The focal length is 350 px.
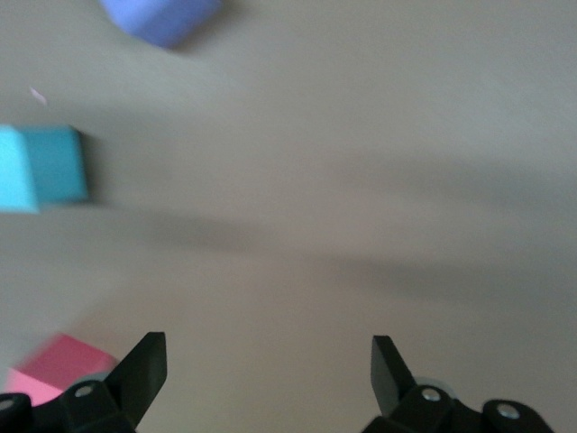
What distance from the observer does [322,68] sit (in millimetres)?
275

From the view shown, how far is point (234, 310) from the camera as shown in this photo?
13.59 inches

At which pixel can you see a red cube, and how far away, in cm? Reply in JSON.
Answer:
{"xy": [57, 369], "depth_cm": 33.8}

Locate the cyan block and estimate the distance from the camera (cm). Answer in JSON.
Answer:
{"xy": [45, 168], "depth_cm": 28.1}

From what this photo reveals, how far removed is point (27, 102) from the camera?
306mm

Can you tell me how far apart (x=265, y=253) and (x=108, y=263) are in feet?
0.521

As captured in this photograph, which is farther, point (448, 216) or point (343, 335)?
point (343, 335)

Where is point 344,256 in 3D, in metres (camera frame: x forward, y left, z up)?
(0.318, -0.049, -0.033)

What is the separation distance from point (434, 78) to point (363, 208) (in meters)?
0.116

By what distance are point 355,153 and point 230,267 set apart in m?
0.155

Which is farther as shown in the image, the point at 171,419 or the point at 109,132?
the point at 171,419

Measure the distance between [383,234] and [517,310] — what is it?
0.475 ft

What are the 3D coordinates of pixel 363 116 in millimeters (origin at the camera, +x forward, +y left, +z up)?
(283, -59, 84)

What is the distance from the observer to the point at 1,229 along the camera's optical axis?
1.132ft

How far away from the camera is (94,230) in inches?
13.20

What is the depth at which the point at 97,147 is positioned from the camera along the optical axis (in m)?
0.312

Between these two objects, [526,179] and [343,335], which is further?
[343,335]

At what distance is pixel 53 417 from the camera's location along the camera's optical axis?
9.9 cm

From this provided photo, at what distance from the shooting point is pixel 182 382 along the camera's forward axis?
1.239 ft
